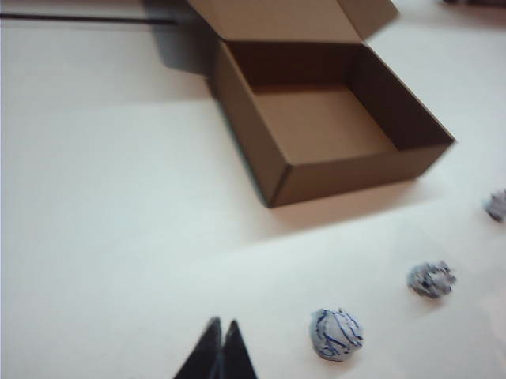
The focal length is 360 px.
**If the left and right halves of the photo were swapped, would the paper ball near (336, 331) end up in the left half?**
yes

**Suppose the robot wants the paper ball to leave its view as fast as possible. Should it rotate the camera left or right?**
left

